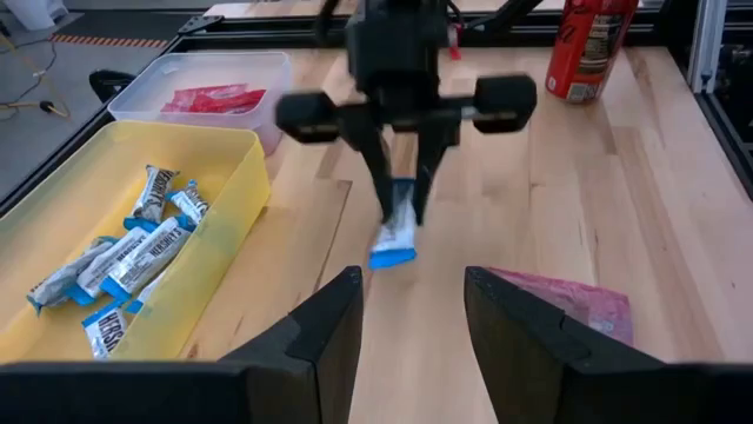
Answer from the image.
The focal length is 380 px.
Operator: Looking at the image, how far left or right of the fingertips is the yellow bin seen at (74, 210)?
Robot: 0.317 meters to the left.
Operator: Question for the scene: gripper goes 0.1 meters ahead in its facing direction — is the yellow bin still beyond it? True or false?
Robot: True.
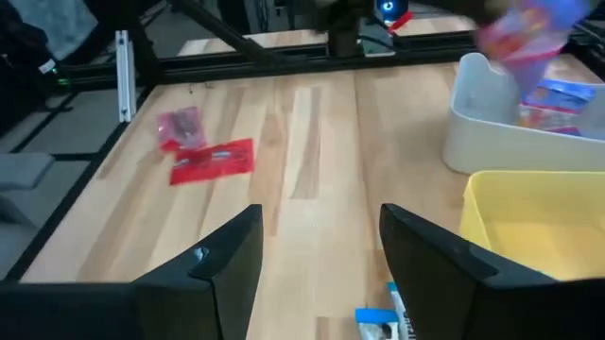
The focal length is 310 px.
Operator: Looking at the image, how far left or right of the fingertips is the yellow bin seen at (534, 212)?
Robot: 0.211 meters to the right.
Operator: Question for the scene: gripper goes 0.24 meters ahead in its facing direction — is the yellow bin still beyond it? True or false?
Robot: False.
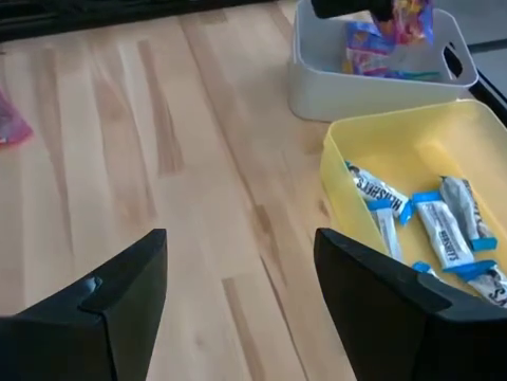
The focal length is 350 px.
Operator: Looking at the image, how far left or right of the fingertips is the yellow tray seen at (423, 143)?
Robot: 0.235 meters to the right.
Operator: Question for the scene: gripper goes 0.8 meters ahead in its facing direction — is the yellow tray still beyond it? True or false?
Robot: False.
